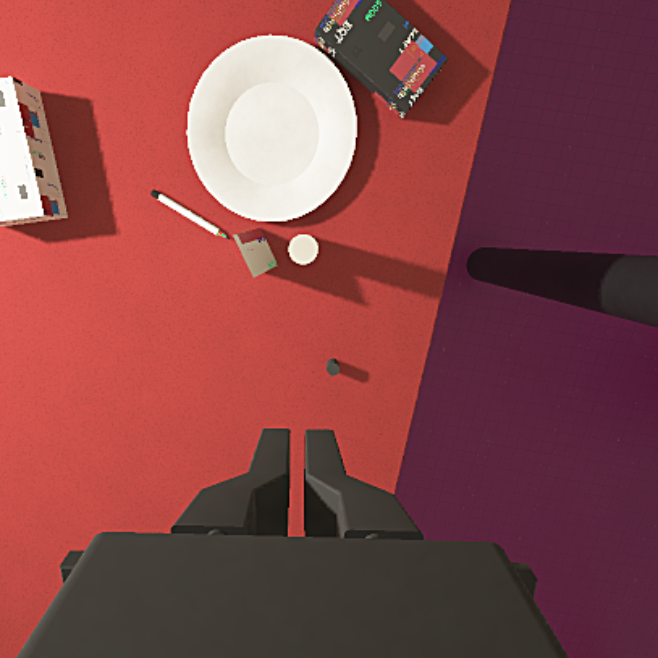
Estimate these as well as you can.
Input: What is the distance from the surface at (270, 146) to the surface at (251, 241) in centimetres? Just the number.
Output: 11.0
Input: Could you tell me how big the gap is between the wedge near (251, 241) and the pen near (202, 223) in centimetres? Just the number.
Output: 1.8
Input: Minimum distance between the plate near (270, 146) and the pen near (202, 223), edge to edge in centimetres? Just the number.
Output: 2.8
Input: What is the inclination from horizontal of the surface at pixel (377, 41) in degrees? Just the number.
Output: 0
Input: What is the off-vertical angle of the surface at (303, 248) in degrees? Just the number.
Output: 90
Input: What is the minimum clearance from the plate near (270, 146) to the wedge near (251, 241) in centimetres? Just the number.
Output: 0.9
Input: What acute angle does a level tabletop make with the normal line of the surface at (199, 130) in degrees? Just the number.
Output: 75
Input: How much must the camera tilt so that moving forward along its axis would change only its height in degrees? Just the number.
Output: 11
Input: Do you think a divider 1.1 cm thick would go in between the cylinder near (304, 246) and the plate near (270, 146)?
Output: Yes.
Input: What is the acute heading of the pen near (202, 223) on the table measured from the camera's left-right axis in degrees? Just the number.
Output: 32
